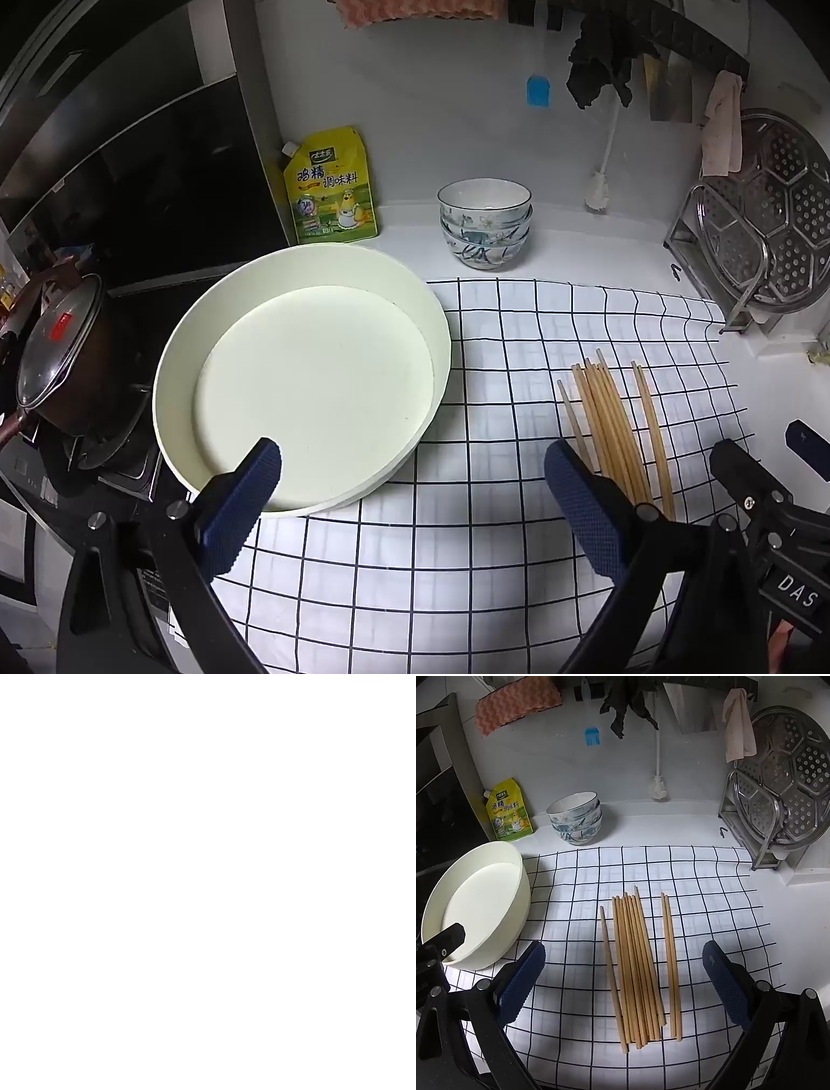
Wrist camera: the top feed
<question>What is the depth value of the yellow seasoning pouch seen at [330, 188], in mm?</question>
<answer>440</answer>
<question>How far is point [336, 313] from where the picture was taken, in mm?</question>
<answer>365</answer>
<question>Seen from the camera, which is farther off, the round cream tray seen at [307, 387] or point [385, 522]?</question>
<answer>round cream tray seen at [307, 387]</answer>
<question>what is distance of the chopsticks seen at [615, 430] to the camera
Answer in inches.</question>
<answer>11.1</answer>
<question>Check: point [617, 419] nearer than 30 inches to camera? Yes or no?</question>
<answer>yes</answer>
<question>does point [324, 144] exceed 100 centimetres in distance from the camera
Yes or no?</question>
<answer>no</answer>
